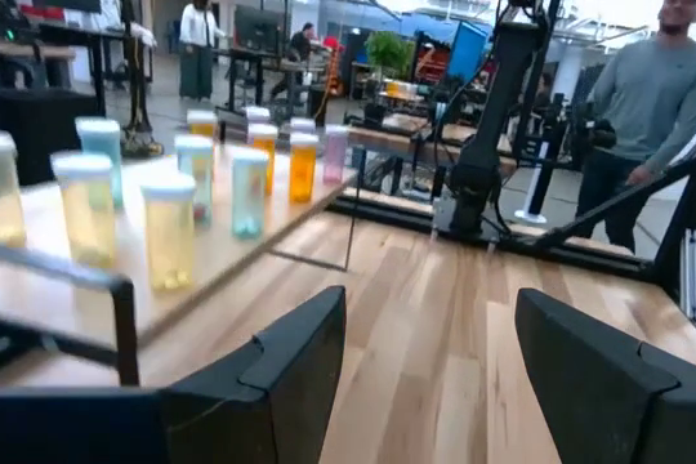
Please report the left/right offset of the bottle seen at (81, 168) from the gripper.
Left: 17.8 cm.

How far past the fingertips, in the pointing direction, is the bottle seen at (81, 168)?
Approx. 11.9 cm.

